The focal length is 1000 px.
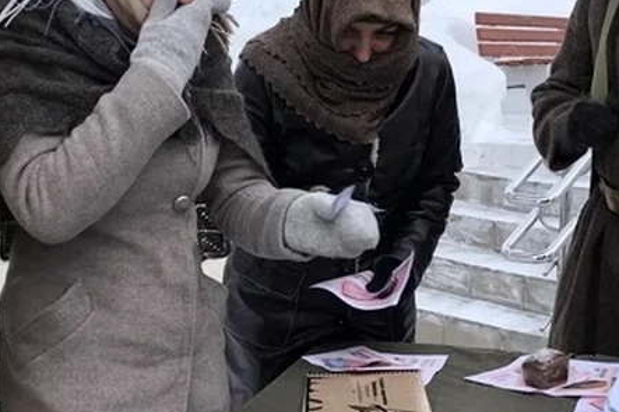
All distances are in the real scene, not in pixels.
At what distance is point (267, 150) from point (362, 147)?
0.23 meters

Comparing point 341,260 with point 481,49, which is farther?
point 481,49

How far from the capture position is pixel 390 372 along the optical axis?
2155 millimetres

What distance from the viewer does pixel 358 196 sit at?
2457 millimetres

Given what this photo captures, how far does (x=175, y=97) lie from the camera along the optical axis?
1.65 metres

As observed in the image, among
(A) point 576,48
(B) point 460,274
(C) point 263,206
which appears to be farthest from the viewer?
(B) point 460,274

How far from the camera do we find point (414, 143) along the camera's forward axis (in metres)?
2.51

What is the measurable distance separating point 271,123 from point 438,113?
1.46 ft

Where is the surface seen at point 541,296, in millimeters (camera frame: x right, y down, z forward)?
(1208, 475, 5226)

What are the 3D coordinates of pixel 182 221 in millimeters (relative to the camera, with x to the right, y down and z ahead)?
(-233, 28, 1826)

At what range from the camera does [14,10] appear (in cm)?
170

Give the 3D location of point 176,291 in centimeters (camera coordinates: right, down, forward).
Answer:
(-24, 15, 178)

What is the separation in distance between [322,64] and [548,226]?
3396 mm

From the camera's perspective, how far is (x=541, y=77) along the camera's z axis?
28.7 ft

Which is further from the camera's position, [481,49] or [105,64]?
[481,49]

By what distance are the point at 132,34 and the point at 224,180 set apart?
0.39 m

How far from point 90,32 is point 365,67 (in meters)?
0.85

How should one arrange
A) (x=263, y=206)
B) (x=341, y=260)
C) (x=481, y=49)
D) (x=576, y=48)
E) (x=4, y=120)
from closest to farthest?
(x=4, y=120) → (x=263, y=206) → (x=341, y=260) → (x=576, y=48) → (x=481, y=49)

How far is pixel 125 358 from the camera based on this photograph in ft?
5.63

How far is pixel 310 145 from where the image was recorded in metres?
2.41

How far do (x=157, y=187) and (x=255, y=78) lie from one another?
0.74 m

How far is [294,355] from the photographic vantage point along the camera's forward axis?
2.41 m

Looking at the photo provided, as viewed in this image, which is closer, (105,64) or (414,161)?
(105,64)
